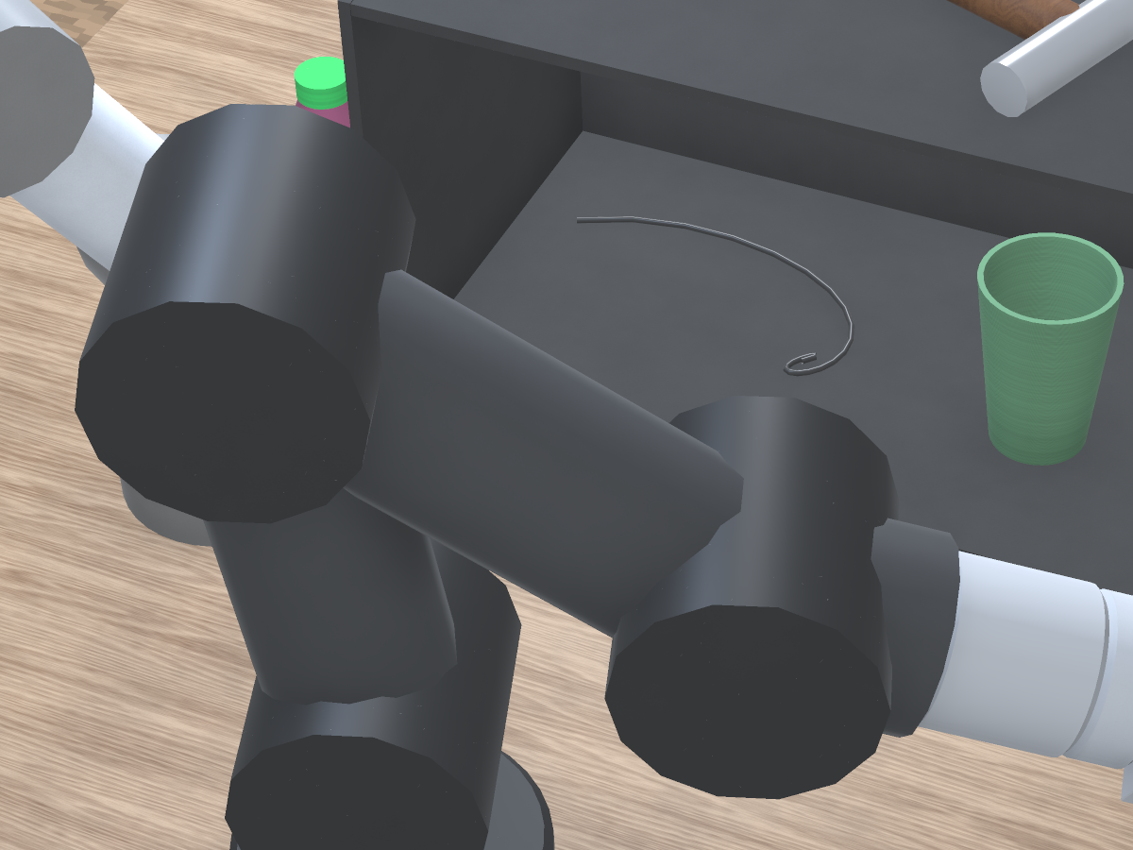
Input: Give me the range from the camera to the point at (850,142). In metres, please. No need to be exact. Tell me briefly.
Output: It's roughly 1.7 m from the lens.
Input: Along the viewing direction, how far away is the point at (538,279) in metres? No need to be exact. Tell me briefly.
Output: It's roughly 1.7 m from the lens.
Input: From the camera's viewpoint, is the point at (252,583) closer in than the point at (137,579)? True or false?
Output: True
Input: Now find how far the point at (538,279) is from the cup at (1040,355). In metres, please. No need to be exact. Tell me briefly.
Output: It comes to 0.3 m.
